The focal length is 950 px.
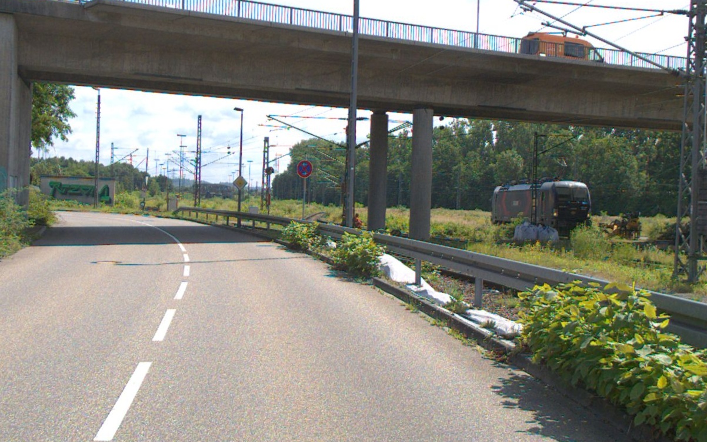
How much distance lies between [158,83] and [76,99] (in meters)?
11.9

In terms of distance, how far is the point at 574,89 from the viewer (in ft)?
162

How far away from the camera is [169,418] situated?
6679 mm

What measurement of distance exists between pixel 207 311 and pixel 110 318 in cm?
139

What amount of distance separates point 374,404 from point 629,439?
6.20ft

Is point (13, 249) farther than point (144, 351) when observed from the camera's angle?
Yes

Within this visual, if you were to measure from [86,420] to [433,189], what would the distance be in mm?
40141

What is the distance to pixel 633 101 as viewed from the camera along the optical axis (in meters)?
51.2

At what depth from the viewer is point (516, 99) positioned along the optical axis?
157ft

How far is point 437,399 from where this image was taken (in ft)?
24.2

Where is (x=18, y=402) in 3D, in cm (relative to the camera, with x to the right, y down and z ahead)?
(-258, 133, 723)

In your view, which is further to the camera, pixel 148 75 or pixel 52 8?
pixel 148 75

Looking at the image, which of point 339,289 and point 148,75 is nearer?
point 339,289

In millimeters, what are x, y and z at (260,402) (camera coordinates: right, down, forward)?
(-708, 1305, 7187)

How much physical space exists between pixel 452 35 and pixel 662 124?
23.9 metres

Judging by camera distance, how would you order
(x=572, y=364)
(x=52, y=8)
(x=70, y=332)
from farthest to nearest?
(x=52, y=8)
(x=70, y=332)
(x=572, y=364)

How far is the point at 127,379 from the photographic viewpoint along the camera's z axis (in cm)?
810

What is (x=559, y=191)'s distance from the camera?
226 ft

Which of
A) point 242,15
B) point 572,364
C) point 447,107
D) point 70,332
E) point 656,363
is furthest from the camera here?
point 447,107

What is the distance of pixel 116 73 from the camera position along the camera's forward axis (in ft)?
121

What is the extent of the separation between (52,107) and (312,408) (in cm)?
4965

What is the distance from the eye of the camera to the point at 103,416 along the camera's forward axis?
668 centimetres

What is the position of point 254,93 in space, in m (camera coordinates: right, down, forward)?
(-5.04, -6.18, 47.94)
